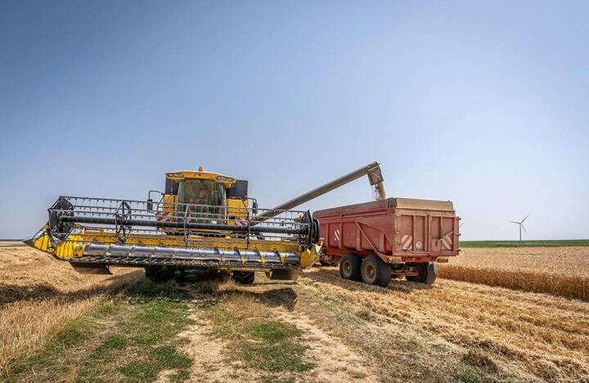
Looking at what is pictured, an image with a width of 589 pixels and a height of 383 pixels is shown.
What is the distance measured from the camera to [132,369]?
3445 millimetres

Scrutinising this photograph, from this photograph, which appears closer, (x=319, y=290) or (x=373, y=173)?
(x=319, y=290)

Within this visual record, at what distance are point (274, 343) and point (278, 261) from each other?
2.99 metres

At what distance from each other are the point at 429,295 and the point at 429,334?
11.9 ft

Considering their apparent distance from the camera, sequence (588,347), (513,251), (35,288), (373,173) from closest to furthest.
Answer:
1. (588,347)
2. (35,288)
3. (373,173)
4. (513,251)

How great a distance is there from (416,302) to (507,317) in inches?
67.1

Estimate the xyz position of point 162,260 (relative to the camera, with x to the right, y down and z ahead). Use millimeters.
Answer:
(-2602, 1361, 6996)

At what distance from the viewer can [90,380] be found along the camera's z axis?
10.4ft

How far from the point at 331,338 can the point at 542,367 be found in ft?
7.85

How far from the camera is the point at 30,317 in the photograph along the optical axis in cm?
477

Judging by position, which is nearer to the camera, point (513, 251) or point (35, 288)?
point (35, 288)

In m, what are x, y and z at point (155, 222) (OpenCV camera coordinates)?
(-2.96, 0.65, 7.54)

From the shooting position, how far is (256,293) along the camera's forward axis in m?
7.89

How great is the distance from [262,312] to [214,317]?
79 cm

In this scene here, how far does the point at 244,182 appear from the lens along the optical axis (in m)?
11.0

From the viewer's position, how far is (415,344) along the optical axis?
4520mm

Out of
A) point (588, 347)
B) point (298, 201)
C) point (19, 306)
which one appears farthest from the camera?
point (298, 201)

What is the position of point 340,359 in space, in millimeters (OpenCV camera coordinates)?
(522, 1900, 4016)

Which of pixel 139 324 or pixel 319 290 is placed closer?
pixel 139 324

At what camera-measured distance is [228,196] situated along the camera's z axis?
10664mm

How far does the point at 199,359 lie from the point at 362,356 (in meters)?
1.85

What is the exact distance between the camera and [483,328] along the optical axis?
17.8 ft

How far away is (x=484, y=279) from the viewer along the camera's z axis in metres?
11.7
